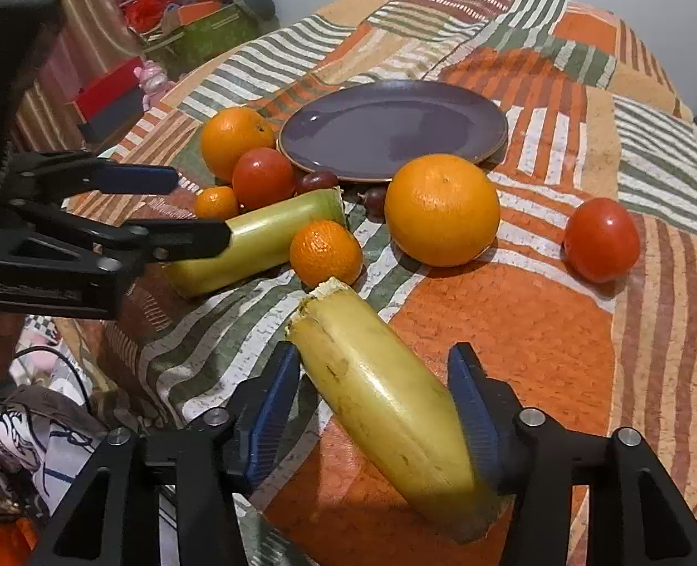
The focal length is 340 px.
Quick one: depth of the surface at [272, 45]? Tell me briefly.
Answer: The z-distance from the camera to the surface at [272, 45] is 16.6 inches.
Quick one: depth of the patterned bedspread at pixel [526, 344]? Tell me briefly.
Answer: The z-distance from the camera to the patterned bedspread at pixel [526, 344] is 5.5 inches.
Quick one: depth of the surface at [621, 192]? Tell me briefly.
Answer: The z-distance from the camera to the surface at [621, 192] is 7.9 inches.
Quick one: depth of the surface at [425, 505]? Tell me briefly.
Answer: The z-distance from the camera to the surface at [425, 505] is 3.5 inches.
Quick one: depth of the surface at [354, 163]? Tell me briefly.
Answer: The z-distance from the camera to the surface at [354, 163] is 9.7 inches.
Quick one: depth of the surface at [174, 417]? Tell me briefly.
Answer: The z-distance from the camera to the surface at [174, 417] is 5.4 inches.
